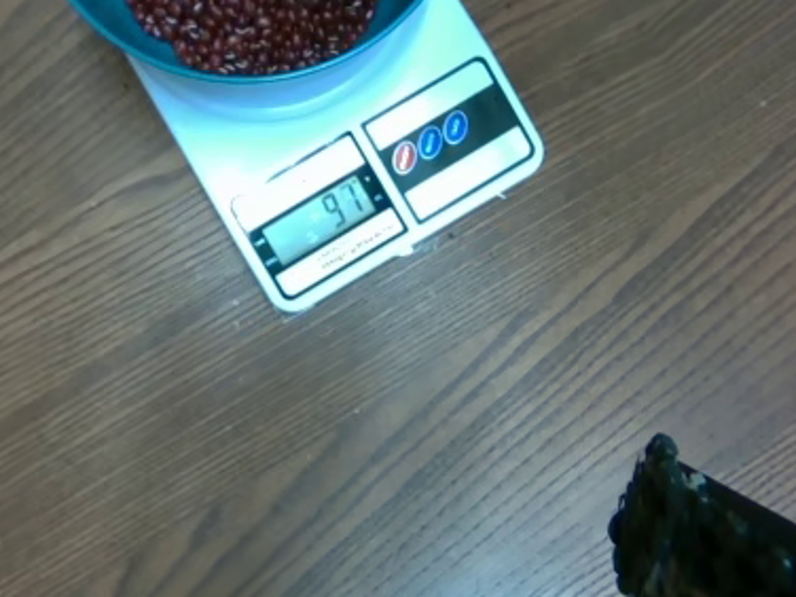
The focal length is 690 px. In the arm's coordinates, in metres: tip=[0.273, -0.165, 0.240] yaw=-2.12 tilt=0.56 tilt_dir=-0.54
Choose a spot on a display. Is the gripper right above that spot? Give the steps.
Display: pixel (329, 216)
Going straight down, the gripper lands at: (309, 365)
Gap right in the picture ≈ 0.009 m
Gap up in the picture ≈ 0.072 m
Picture right, in the arm's axes = (cos(yaw), sin(yaw)) = (cos(-2.12), sin(-2.12)) = (-0.522, -0.853)
Picture up, in the arm's axes = (-sin(yaw), cos(yaw)) = (0.853, -0.522)
Move = gap right × picture right + gap up × picture up = 0.009 × (-0.522, -0.853) + 0.072 × (0.853, -0.522) = (0.057, -0.045) m
New position = tip + move = (0.273, -0.165) + (0.057, -0.045) = (0.330, -0.210) m
Length of the move = √(0.057² + (-0.045)²) = 0.073 m
Lined up (within 0.02 m)? 0.073 ≥ 0.02, so no
